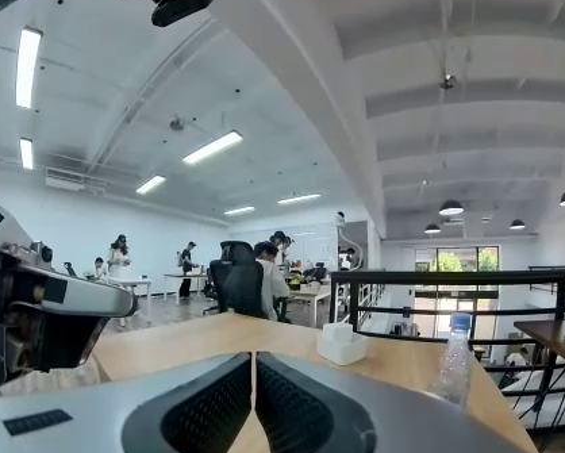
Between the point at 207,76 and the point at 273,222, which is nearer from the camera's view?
the point at 207,76

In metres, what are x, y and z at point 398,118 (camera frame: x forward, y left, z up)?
(3.438, -2.124, 2.002)

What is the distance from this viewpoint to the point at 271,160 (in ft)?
16.806

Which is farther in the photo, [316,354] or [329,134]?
[329,134]

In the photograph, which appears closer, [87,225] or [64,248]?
[64,248]

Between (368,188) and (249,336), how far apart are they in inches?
108.49

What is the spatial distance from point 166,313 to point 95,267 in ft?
7.465

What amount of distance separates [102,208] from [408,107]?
7.141m

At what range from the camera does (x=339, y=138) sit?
1776mm

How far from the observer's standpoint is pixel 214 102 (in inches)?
120.15

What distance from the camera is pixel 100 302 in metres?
0.118

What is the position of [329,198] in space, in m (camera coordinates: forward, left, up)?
(6.241, -1.405, 0.865)

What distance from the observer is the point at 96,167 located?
3.910m

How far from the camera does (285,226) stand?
6.215 metres

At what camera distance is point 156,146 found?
13.091 feet

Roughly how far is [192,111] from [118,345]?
3732 millimetres

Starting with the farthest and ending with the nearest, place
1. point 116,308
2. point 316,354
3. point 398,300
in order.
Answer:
point 398,300, point 316,354, point 116,308

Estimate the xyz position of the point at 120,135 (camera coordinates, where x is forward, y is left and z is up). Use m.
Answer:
(3.051, 2.920, 1.814)

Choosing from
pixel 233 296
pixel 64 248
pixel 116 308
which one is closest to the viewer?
pixel 116 308

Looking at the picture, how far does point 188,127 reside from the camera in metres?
3.584

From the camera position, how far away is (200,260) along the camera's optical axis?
6.214 m

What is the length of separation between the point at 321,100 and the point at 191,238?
5999 mm

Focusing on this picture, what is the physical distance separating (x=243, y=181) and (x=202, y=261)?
113.36 inches
